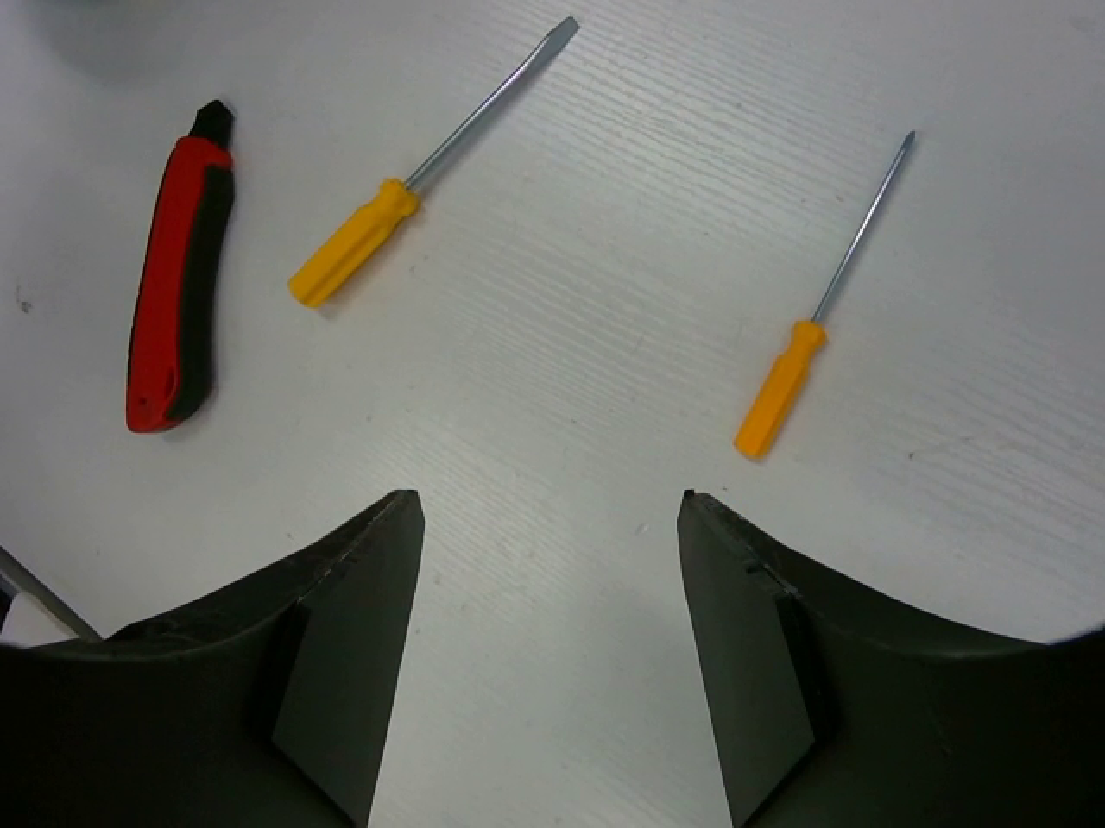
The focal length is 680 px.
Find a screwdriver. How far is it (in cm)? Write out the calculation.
Pixel: (788, 375)
Edges: (746, 454), (914, 137)
Apparent size = √((914 - 746)² + (454 - 137)²) = 359 px
Actual size ≈ 11.7 cm
Distance from the camera = focal length × actual size / apparent size = 680 × 11.7 / 359 = 22.2 cm
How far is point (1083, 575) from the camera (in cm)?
21.1
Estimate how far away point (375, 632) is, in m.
0.114
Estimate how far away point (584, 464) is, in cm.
26.7
